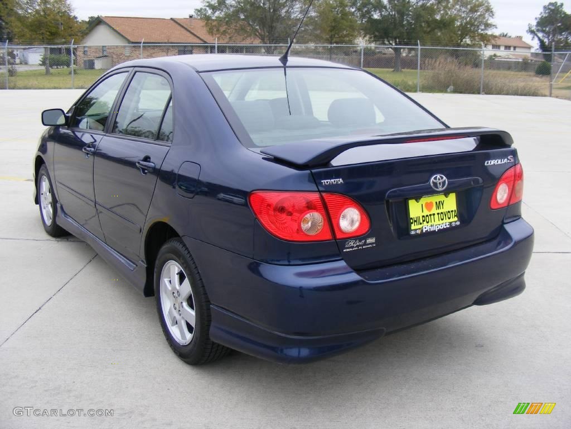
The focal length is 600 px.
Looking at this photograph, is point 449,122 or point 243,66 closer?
point 243,66

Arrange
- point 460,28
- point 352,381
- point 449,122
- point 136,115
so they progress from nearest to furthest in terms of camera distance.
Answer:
1. point 352,381
2. point 136,115
3. point 449,122
4. point 460,28

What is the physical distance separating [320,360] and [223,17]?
51.1 metres

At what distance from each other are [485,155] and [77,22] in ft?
179

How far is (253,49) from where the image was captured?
34656mm

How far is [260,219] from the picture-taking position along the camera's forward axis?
259 cm

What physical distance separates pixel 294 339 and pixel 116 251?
1.89 m

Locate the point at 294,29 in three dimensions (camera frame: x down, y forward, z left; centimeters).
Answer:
(-1407, 4581, -66)

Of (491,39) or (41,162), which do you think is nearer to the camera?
(41,162)

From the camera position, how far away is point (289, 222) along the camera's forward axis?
2.54 metres

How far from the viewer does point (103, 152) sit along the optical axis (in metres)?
3.99

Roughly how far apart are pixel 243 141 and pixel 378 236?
0.81 m

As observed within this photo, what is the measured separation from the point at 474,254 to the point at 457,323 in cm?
98

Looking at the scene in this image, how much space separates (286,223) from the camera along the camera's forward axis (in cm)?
254

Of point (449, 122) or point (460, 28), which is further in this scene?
point (460, 28)

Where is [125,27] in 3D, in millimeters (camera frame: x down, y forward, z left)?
(-20160, 64875, 17267)

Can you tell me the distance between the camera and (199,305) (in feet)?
9.79

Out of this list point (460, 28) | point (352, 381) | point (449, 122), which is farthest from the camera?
point (460, 28)

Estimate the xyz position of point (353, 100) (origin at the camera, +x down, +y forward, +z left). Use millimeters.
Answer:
(-712, 3746, -423)

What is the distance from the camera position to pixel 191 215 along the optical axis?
2971mm

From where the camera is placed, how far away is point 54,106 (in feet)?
56.0

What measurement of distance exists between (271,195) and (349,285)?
509 millimetres

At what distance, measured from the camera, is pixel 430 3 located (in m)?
60.2
